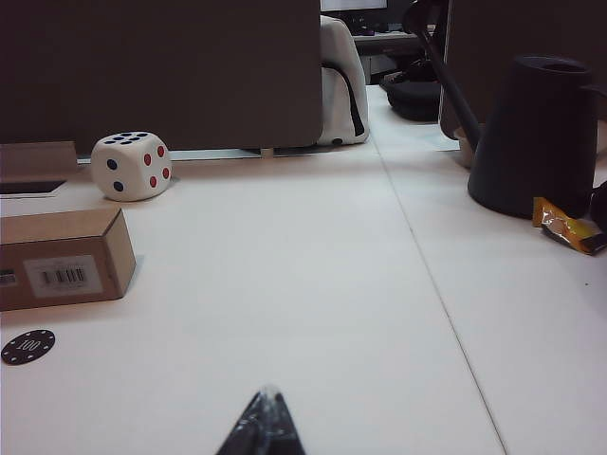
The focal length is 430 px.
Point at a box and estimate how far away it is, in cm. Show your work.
Pixel: (64, 258)
Edge pixels: (61, 213), (69, 303)
Size in pixels = √((69 - 61)² + (303 - 213)²) = 90 px
True size ≈ 8.8 cm
Depth = focal length · true size / size in pixels = 430 · 8.8 / 90 = 42.0 cm
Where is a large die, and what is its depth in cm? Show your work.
Pixel: (131, 170)
Edge pixels: (131, 132), (131, 200)
Size in pixels = 200 - 132 = 68 px
True size ≈ 10.1 cm
Depth = focal length · true size / size in pixels = 430 · 10.1 / 68 = 63.9 cm
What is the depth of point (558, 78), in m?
0.468
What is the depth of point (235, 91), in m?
0.718
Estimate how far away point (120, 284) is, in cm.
40.4
